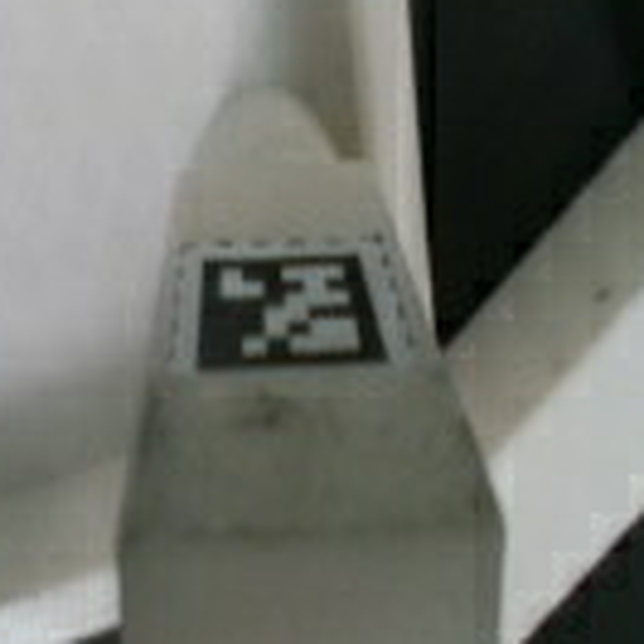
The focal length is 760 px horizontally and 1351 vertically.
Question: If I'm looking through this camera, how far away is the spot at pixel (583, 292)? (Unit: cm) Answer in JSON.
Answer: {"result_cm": 13.5}

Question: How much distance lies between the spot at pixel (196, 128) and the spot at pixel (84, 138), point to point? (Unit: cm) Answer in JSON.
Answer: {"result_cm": 2.1}

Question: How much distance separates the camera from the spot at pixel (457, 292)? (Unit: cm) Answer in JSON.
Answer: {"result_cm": 15.4}

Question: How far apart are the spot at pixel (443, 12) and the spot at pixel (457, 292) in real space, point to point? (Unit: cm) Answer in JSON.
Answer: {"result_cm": 3.1}

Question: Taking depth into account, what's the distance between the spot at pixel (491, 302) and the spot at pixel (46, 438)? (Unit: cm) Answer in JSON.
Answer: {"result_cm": 9.0}

